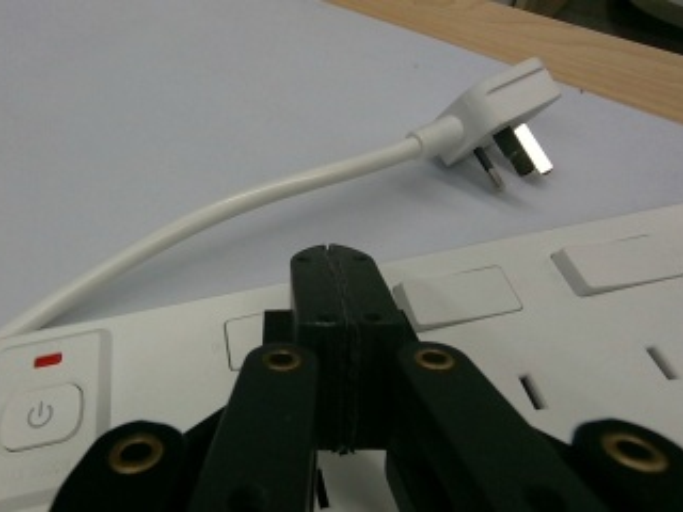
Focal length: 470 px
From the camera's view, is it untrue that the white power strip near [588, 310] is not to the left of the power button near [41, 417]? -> no
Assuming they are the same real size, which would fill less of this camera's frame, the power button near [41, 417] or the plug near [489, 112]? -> the plug
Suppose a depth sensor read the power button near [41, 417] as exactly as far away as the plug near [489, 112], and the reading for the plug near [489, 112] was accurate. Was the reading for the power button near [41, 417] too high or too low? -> too high
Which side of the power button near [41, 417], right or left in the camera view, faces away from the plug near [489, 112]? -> left
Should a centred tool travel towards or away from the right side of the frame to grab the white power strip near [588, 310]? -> towards
